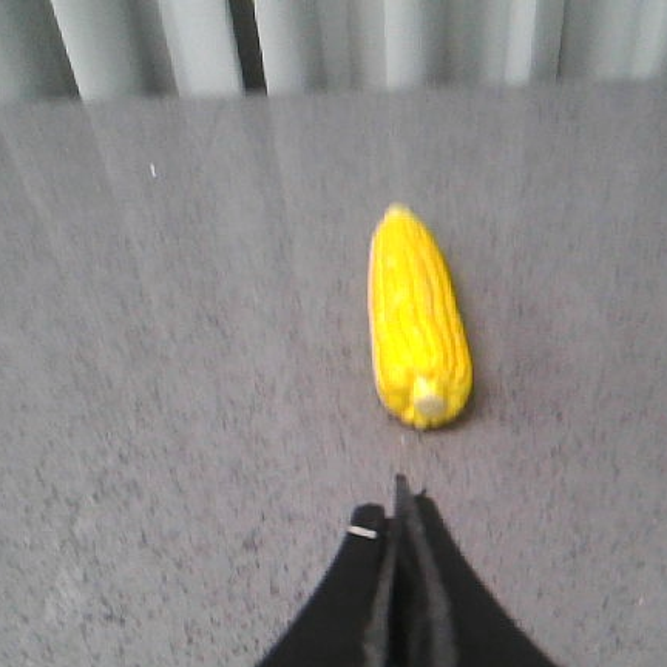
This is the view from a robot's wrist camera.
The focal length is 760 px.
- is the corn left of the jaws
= Nope.
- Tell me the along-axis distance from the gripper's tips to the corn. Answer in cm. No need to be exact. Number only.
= 25
